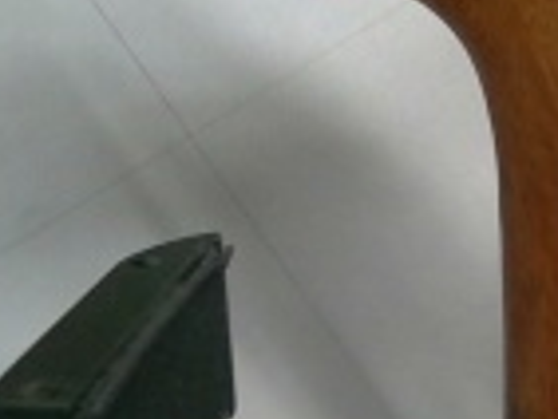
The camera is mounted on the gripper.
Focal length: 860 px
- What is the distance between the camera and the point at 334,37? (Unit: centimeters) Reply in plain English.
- Relative to the camera, the point at 334,37 sits at a depth of 30.8 centimeters.
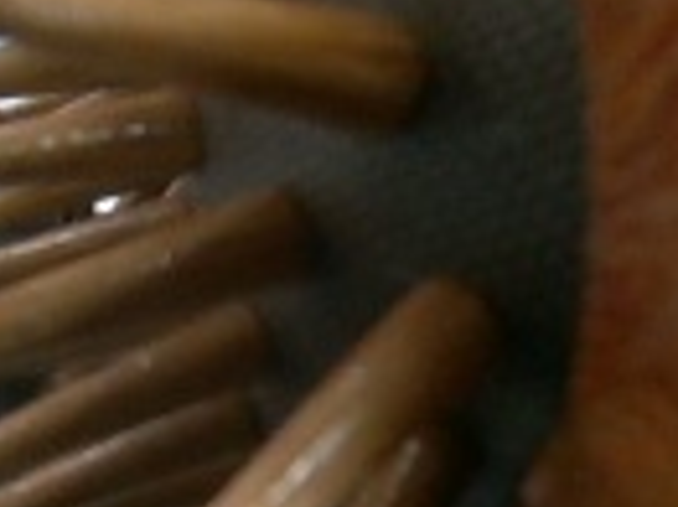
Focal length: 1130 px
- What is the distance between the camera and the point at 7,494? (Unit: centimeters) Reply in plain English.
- Relative to the camera, the point at 7,494 sits at a depth of 7.3 centimeters.
